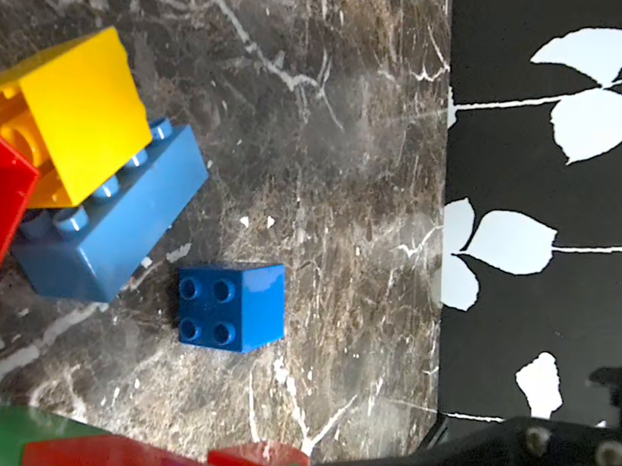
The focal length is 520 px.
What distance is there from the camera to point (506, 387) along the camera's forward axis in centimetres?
78.6

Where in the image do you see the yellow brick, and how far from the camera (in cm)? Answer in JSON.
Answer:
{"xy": [83, 117], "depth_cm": 13.0}

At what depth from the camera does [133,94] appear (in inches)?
5.84

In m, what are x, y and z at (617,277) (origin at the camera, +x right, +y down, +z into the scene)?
(0.343, 0.056, 0.742)

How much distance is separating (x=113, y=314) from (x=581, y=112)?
696 mm

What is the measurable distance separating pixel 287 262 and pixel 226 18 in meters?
0.130

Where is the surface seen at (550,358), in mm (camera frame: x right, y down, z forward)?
(289, 156, 767)

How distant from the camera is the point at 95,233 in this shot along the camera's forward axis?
0.133 m

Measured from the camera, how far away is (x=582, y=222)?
2.468 feet

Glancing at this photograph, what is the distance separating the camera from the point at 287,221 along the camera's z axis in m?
0.318

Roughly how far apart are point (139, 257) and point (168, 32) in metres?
0.105

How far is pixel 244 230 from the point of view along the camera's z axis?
0.272 meters

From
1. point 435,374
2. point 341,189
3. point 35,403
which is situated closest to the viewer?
point 35,403

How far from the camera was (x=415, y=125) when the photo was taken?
586mm

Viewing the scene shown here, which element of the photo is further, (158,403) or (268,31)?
(268,31)

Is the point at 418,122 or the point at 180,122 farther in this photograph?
the point at 418,122

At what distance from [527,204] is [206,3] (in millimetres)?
615

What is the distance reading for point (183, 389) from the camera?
0.223m
